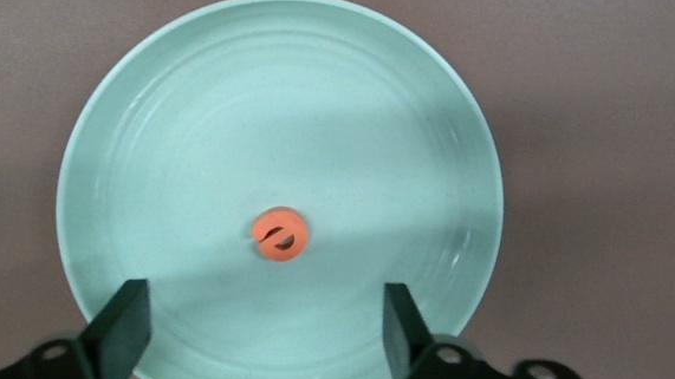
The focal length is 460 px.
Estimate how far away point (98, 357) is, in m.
0.115
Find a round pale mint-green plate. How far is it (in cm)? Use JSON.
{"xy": [303, 103], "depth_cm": 21.4}
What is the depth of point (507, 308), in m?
0.240
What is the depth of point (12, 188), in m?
0.217
